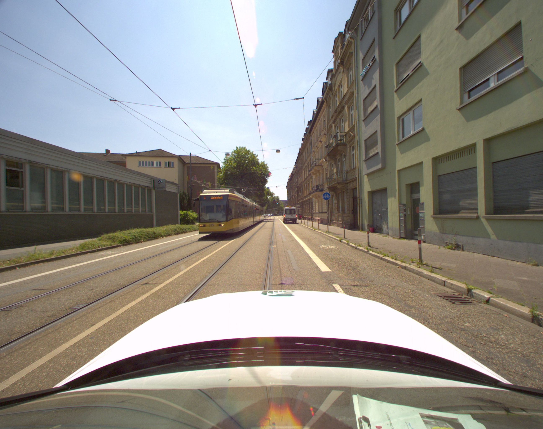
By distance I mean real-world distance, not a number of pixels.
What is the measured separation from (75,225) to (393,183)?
66.7 ft

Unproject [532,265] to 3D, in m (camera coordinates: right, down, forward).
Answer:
(6.32, 1.27, 4.99)

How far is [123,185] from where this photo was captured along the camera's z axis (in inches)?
724

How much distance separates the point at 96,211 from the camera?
15.5 m

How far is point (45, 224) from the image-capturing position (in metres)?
12.0

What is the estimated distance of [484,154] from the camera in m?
6.31

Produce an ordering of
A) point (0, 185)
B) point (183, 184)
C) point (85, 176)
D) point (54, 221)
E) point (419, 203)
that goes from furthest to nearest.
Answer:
point (183, 184) → point (85, 176) → point (54, 221) → point (0, 185) → point (419, 203)

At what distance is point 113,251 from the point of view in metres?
9.33

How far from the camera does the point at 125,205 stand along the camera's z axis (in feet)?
61.2

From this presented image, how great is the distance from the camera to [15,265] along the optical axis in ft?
21.8

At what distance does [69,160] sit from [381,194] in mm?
20576

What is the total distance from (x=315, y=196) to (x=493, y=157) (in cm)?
2251

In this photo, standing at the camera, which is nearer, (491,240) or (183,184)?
(491,240)

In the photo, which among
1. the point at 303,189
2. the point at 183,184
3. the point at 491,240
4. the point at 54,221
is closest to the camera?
the point at 491,240

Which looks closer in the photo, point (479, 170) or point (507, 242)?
point (507, 242)

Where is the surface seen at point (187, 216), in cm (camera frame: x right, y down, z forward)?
(-1310, 42, 3041)

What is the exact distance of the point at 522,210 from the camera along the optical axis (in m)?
5.48

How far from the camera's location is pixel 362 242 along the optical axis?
972cm

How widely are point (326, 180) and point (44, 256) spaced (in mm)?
24208

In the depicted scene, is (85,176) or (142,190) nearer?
(85,176)

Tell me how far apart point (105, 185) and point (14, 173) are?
4585mm

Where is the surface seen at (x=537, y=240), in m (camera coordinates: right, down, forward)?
(6.50, 0.66, 5.04)

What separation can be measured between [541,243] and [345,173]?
13.9 m
